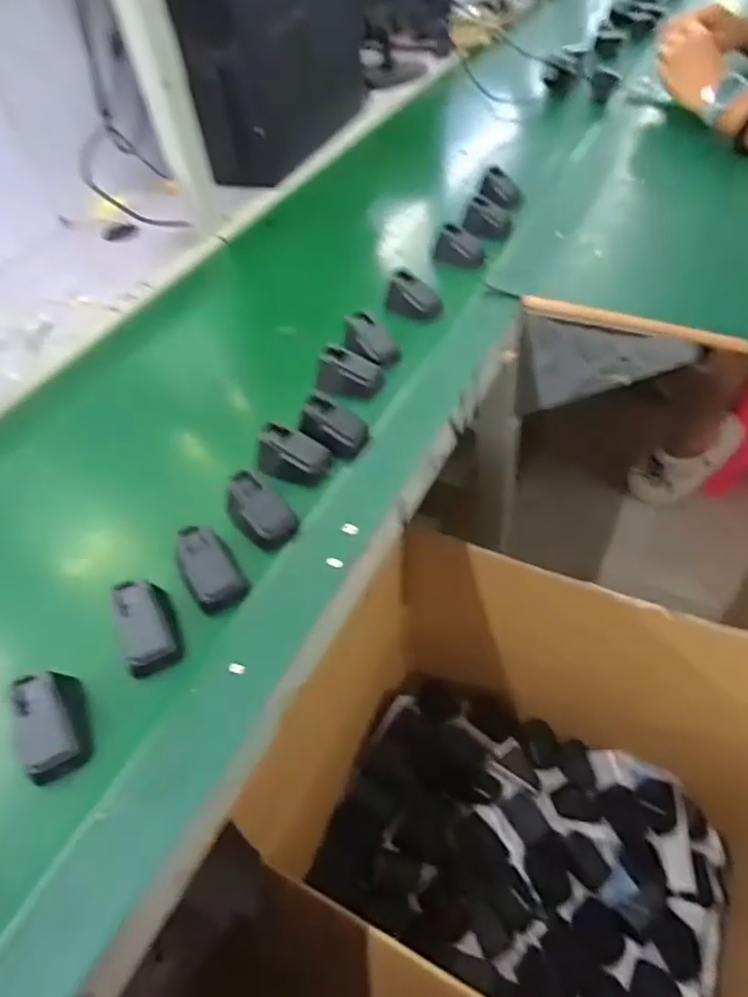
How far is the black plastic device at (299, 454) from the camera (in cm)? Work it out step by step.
Endpoints: (257, 445), (331, 468)
True size: about 7.2 cm
Size in the image = sqrt((331 - 257)^2 + (468 - 445)^2) = 77 px
Focal length: about 620 px
Distance = focal length * true size / size in the image = 620 * 7.2 / 77 = 58.0 cm
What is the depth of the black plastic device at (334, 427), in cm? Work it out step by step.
Endpoints: (305, 402), (365, 447)
True size: about 7.1 cm
Size in the image = sqrt((365 - 305)^2 + (447 - 402)^2) = 75 px
Distance = focal length * true size / size in the image = 620 * 7.1 / 75 = 58.7 cm
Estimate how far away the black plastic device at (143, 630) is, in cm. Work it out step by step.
Endpoints: (127, 581), (153, 674)
True size: about 7.3 cm
Size in the image = sqrt((153 - 127)^2 + (674 - 581)^2) = 97 px
Distance = focal length * true size / size in the image = 620 * 7.3 / 97 = 46.7 cm
